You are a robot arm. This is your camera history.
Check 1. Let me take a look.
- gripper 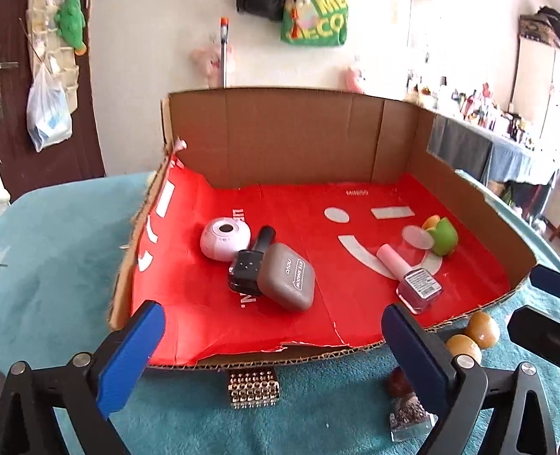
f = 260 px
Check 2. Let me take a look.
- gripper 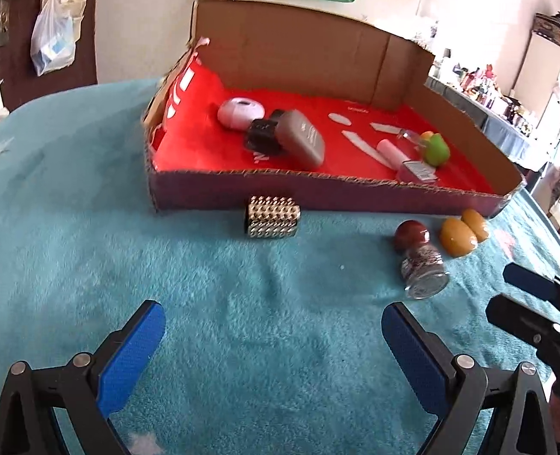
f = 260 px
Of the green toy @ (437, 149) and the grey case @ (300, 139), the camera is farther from the green toy.
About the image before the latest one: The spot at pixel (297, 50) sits 113.0 cm from the camera.
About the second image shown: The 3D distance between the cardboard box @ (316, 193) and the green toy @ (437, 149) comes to 21.8 cm.
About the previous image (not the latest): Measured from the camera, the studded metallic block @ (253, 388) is 13.5 cm away.
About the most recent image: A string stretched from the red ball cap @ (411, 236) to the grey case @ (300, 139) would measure 11.1 cm.
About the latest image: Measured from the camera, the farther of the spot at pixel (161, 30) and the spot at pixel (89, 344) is the spot at pixel (161, 30).
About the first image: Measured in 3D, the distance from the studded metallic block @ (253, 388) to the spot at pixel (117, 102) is 146.4 cm.
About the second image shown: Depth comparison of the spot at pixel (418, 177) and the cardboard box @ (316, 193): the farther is the spot at pixel (418, 177).
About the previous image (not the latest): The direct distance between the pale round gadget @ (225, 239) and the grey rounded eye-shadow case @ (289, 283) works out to 7.7 cm.
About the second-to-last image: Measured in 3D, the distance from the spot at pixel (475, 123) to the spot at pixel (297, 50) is 126.4 cm.
